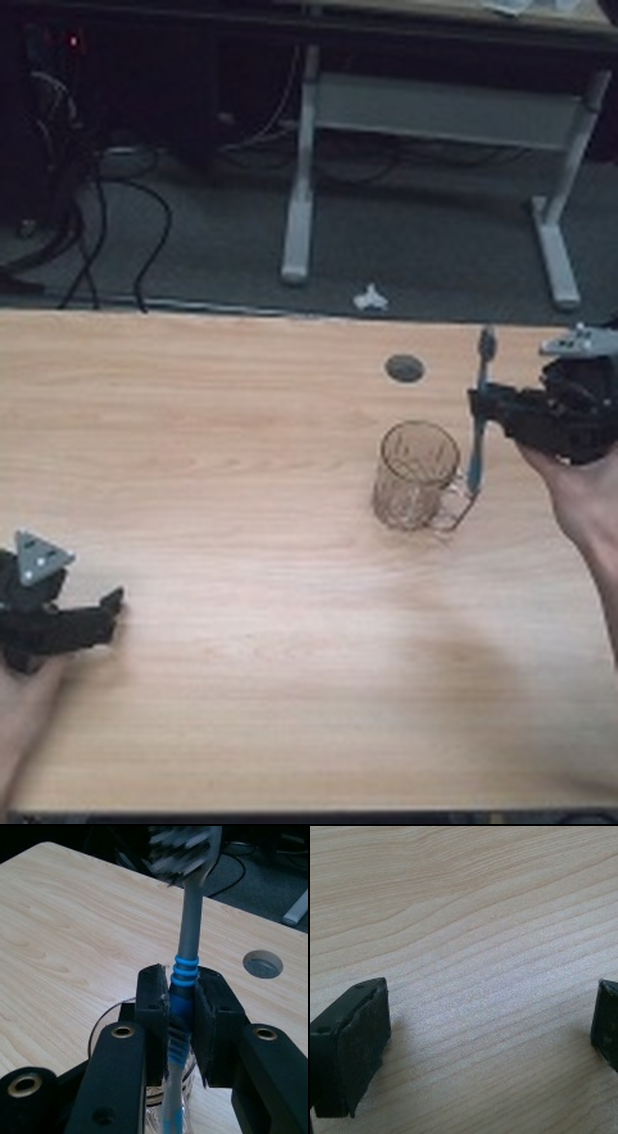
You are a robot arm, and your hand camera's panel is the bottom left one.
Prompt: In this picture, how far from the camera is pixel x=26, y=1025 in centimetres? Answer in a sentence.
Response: The depth is 32.7 cm.

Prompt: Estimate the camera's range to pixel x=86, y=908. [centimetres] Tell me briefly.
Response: Depth: 45.5 cm.

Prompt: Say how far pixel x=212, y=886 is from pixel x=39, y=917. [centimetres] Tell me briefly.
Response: Estimated: 132.0 cm.

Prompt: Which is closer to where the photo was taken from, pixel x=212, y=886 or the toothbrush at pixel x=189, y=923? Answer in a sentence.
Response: The nearer one is the toothbrush at pixel x=189, y=923.

